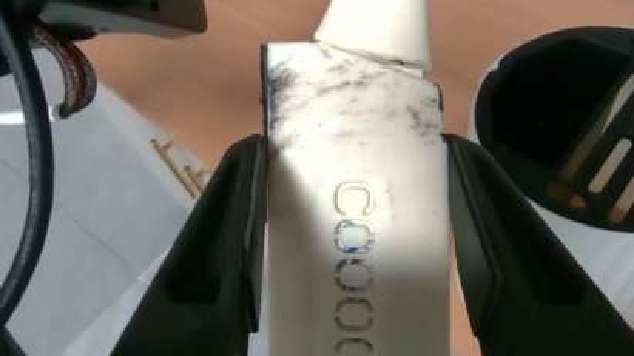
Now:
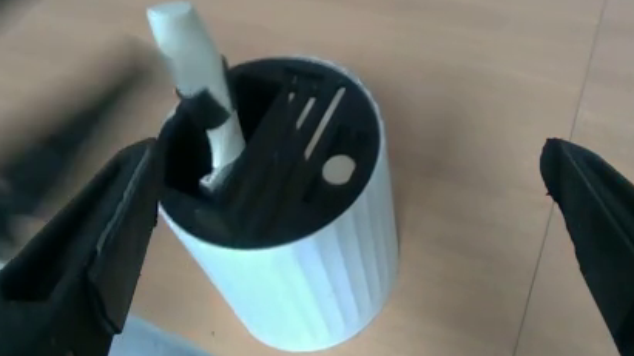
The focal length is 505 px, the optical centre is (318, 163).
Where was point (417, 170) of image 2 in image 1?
out of view
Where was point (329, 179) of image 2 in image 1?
out of view
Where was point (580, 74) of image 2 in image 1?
out of view
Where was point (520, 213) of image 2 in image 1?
out of view
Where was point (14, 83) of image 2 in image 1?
[239, 22]
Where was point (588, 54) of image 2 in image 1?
out of view
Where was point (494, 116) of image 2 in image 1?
out of view
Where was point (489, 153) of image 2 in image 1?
out of view
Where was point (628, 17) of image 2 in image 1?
out of view
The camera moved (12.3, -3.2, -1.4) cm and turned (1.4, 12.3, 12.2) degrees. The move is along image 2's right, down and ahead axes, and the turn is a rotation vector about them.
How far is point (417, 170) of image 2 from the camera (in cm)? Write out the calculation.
In image 1: out of view, so can't triangulate
Depth by eye ≈ 51.2 cm
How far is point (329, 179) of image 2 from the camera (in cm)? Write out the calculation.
In image 1: out of view, so can't triangulate
Depth by eye ≈ 30.1 cm
